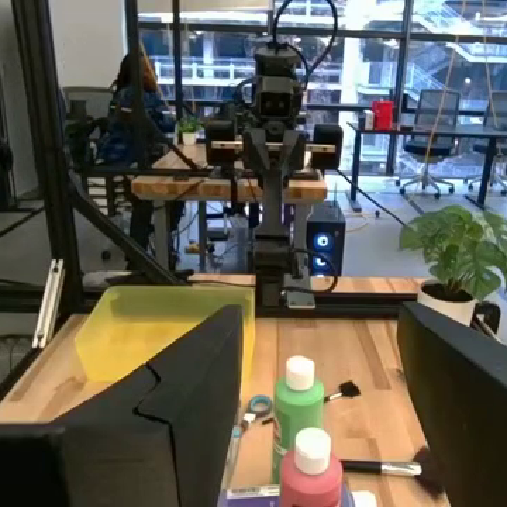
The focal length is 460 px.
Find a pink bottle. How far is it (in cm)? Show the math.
Location: (310, 465)
Opposite edges: (282, 467), (341, 467)
Span in pixels = 341 - 282 = 59 px
True span: about 4.6 cm
Depth = focal length * true span / span in pixels = 460 * 4.6 / 59 = 35.9 cm
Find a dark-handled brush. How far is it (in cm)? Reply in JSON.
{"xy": [348, 387], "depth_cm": 66.0}
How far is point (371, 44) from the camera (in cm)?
457.5
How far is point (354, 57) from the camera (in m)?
4.61
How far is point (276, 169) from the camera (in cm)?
58.2
